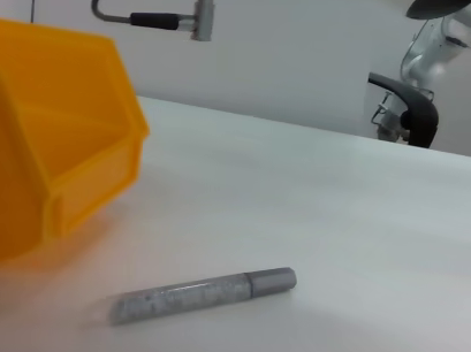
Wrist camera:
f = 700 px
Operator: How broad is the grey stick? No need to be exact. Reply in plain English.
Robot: Measured across, the grey stick comes to 15 mm.
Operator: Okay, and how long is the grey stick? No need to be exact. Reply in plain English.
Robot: Based on the photo, the length of the grey stick is estimated at 121 mm.
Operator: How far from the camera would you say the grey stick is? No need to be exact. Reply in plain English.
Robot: From the look of it, the grey stick is 380 mm from the camera.
